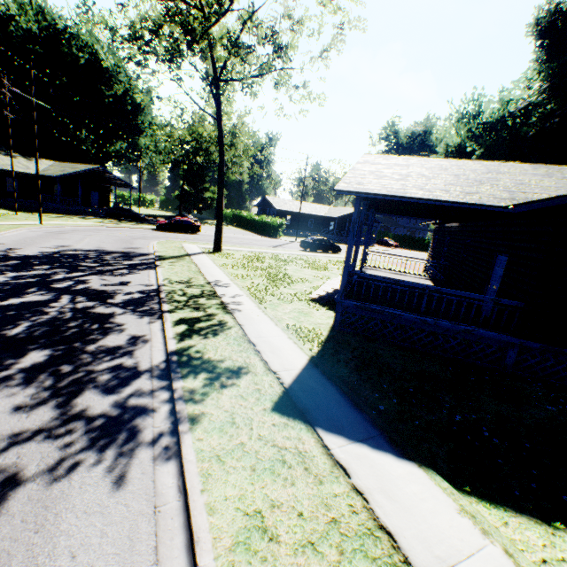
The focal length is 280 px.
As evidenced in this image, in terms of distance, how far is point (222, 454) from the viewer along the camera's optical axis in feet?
13.4

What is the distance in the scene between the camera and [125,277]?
1240 cm

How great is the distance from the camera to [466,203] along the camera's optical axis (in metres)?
7.29

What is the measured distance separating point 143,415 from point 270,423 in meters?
2.14

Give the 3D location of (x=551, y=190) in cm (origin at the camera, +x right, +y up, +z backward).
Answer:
(762, 263, -806)

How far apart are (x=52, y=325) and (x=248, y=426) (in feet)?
20.2

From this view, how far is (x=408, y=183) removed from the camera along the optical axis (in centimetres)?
874

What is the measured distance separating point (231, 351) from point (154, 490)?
3.62m

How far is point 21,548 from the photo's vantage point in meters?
2.82

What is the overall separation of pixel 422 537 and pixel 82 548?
372 cm

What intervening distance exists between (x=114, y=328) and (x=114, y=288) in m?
3.83

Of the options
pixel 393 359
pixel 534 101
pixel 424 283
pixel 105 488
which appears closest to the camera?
pixel 105 488

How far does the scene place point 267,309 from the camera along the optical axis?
10766 mm

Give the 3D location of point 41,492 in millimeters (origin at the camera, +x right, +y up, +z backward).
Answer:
(-2873, -2474, -3361)

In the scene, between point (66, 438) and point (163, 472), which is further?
point (66, 438)

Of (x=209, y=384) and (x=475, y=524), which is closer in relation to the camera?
(x=475, y=524)

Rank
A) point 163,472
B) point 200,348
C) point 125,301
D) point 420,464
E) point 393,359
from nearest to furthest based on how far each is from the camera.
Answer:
point 163,472 → point 420,464 → point 200,348 → point 393,359 → point 125,301

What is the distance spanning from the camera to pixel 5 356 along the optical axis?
580cm

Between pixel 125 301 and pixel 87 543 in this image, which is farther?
pixel 125 301

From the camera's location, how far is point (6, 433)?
4.06 meters

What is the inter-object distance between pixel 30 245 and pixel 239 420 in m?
18.0

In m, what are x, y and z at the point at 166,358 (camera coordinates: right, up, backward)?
(-2.72, -1.73, -6.57)

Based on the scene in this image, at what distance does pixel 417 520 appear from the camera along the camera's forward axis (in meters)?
3.53
